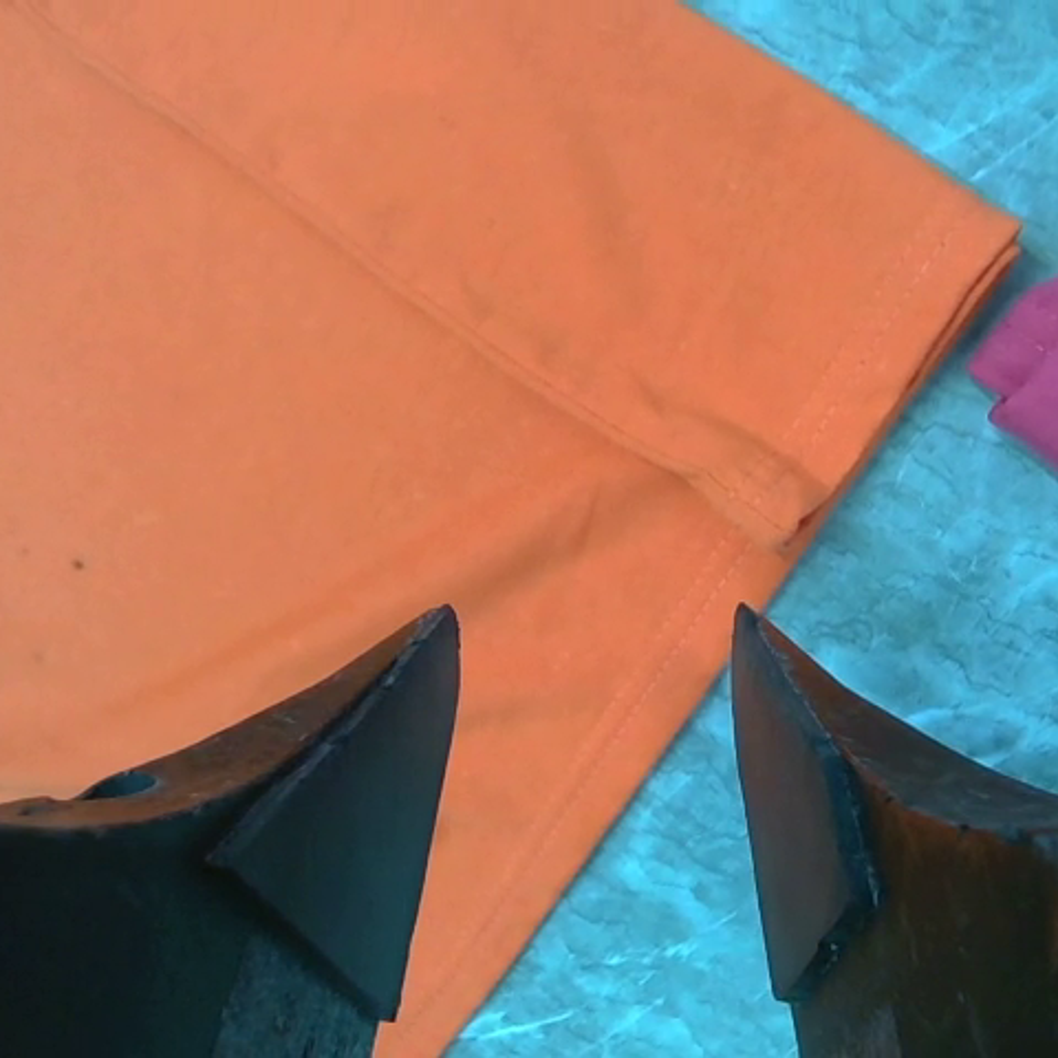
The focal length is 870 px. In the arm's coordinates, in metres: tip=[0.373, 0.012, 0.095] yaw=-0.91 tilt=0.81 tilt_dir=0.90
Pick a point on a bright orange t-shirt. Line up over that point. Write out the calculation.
Bright orange t-shirt: at (327, 320)
Where the gripper would land: (680, 566)
Gap right in the picture ≈ -0.103 m
Gap up in the picture ≈ 0.068 m
Picture right, in the arm's axes = (cos(yaw), sin(yaw)) = (cos(-0.91), sin(-0.91)) = (0.614, -0.790)
Picture up, in the arm's axes = (-sin(yaw), cos(yaw)) = (0.790, 0.614)
Move = gap right · picture right + gap up · picture up = -0.103 · (0.614, -0.790) + 0.068 · (0.790, 0.614) = (-0.010, 0.123) m
Target = tip + move = (0.373, 0.012) + (-0.010, 0.123) = (0.363, 0.135) m
Distance to move = √((-0.010)² + 0.123²) = 0.123 m
Lined up before moving (within 0.02 m)? 0.123 ≥ 0.02, so no
